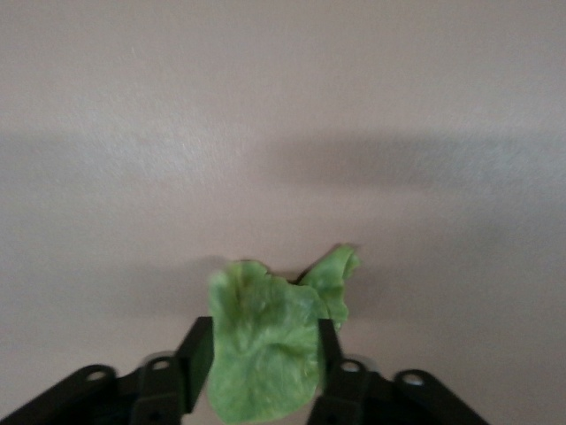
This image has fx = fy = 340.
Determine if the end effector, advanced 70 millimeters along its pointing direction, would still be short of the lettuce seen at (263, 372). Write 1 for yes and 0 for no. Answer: 0
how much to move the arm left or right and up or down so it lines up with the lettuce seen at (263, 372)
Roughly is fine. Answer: 3 millimeters to the left; 39 millimeters down
